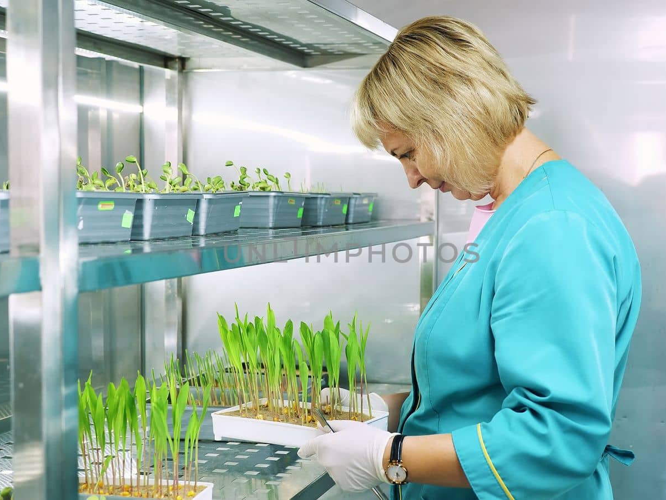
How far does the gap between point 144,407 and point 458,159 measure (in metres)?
0.63

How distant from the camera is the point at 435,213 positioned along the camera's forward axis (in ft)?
7.00

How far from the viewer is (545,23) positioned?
2063mm

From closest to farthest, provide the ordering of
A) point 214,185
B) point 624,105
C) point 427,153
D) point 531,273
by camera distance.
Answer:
point 531,273
point 427,153
point 214,185
point 624,105

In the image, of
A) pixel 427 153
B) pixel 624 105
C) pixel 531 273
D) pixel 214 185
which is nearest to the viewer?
pixel 531 273

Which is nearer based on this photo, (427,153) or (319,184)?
(427,153)

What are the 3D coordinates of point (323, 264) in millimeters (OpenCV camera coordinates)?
(-29, 44, 2195)

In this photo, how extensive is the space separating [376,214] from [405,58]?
3.40 feet

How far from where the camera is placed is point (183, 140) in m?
2.23

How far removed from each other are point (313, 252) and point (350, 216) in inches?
23.2

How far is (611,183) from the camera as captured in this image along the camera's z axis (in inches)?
80.1

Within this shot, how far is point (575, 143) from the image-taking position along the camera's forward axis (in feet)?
6.76

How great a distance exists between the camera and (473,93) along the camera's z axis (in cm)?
112

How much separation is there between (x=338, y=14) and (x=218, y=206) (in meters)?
0.43

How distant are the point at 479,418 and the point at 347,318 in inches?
41.1

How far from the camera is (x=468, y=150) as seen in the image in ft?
3.81

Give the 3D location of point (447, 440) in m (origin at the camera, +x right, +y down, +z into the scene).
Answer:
(0.17, 0.28, 1.05)

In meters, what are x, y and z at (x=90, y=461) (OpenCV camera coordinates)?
(-0.40, 0.34, 1.20)

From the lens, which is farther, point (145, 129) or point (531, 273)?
point (145, 129)

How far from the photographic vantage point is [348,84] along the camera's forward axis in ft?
7.00

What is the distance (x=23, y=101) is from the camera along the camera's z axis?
71 centimetres

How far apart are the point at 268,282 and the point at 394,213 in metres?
0.44
